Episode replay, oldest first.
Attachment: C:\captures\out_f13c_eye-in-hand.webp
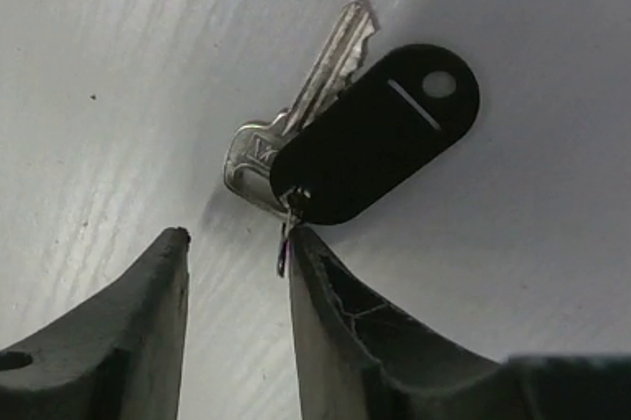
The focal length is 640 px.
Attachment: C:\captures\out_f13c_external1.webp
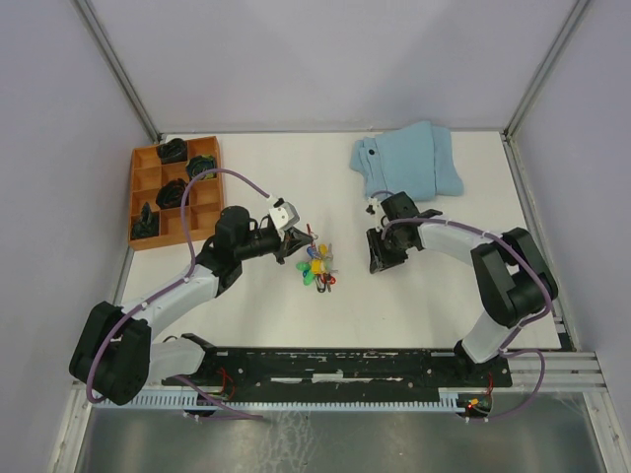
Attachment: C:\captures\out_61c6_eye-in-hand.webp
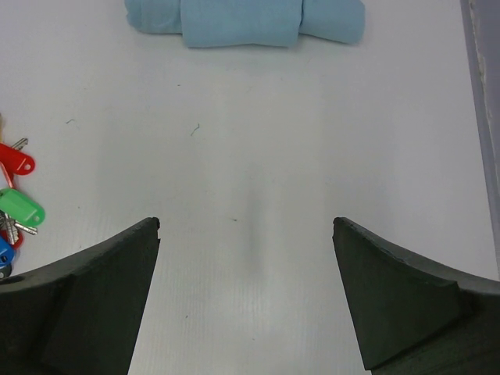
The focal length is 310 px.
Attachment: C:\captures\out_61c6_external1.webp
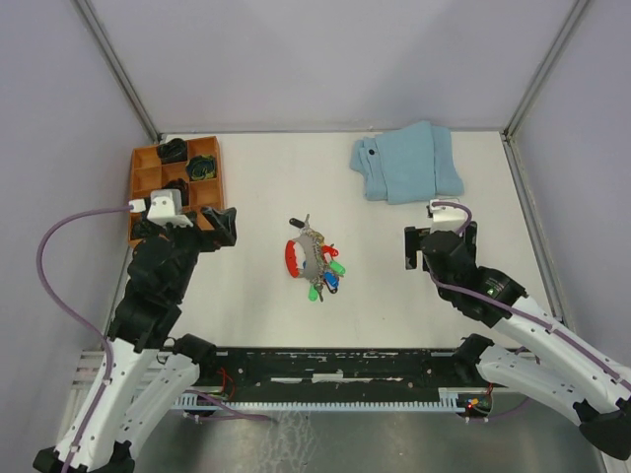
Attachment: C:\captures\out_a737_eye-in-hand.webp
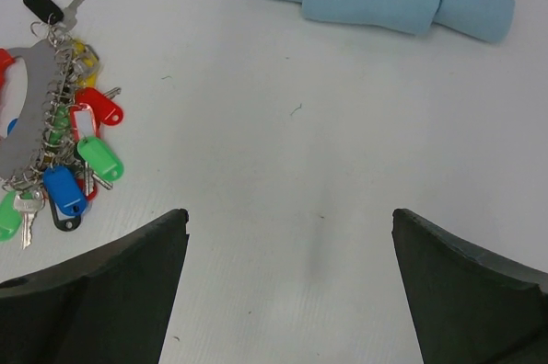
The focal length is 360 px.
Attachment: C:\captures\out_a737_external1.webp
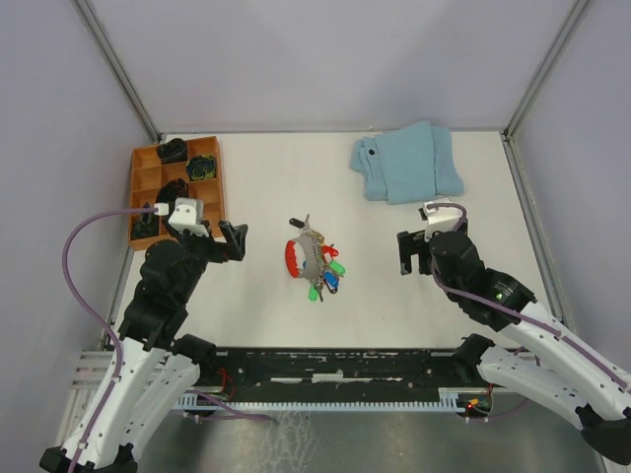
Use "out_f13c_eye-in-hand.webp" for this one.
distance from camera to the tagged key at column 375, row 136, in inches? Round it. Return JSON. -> {"answer_in": 5}
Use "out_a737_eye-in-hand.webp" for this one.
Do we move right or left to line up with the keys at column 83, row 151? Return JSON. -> {"answer": "left"}
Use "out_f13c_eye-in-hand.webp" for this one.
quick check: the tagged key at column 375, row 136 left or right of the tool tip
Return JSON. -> {"answer": "right"}
